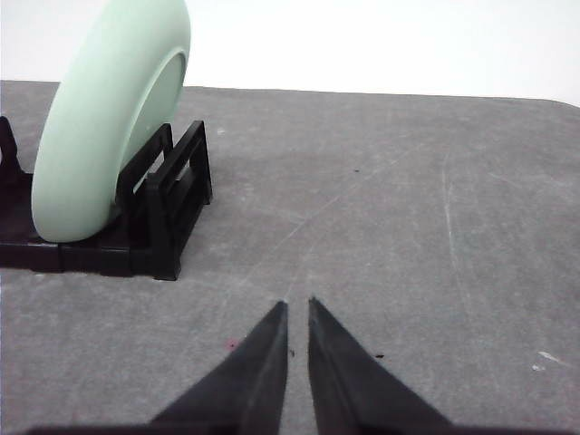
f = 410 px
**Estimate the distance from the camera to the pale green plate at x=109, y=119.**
22.1 cm

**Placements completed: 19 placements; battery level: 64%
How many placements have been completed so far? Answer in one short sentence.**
19 placements have been completed.

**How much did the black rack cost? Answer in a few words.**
Can't tell from the photo.

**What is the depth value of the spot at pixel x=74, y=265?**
30.3 cm

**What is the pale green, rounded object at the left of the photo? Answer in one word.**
Plate

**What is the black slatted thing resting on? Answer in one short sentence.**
It is resting on a grey, scuffed surface.

